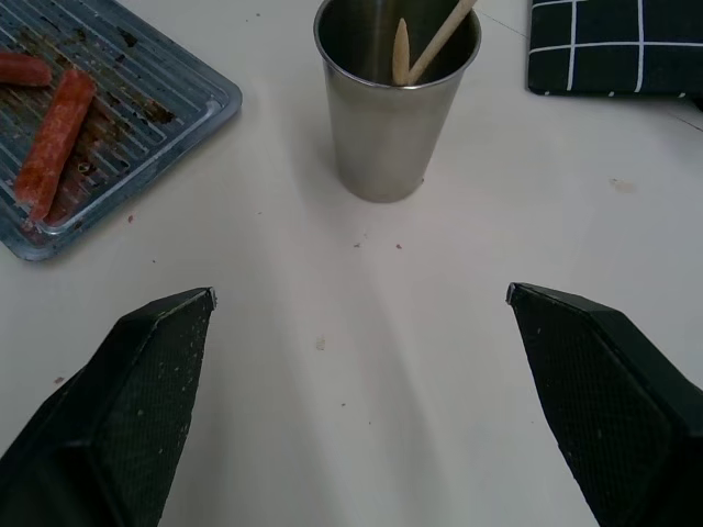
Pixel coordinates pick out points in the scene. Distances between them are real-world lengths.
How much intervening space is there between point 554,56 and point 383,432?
0.249m

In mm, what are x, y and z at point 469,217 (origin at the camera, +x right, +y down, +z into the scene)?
(68, -24, 236)

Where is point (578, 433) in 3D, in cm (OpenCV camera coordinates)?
(4.0, 3.0, 7.4)

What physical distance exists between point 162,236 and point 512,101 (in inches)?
8.88

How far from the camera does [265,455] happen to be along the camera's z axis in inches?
7.34

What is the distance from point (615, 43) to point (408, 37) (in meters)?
0.163

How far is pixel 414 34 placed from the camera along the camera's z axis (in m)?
0.195

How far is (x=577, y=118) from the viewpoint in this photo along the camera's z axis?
26.5cm

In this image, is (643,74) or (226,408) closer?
(226,408)

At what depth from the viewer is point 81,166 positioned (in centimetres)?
24.5

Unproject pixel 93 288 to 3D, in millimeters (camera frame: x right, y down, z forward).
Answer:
(-130, 14, 224)

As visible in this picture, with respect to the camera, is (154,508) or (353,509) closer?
(154,508)

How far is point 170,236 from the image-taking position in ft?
0.770

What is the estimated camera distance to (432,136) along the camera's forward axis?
202 millimetres

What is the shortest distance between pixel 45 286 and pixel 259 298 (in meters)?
0.114

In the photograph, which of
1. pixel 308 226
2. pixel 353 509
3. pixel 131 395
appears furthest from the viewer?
pixel 308 226

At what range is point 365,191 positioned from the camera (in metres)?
0.234

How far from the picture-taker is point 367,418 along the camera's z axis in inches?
7.57

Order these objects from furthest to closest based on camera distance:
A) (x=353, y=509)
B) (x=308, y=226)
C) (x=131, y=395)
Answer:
1. (x=308, y=226)
2. (x=353, y=509)
3. (x=131, y=395)

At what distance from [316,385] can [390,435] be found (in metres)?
0.039

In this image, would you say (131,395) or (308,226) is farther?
(308,226)

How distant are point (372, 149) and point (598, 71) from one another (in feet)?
0.547

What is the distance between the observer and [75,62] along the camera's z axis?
0.283 meters
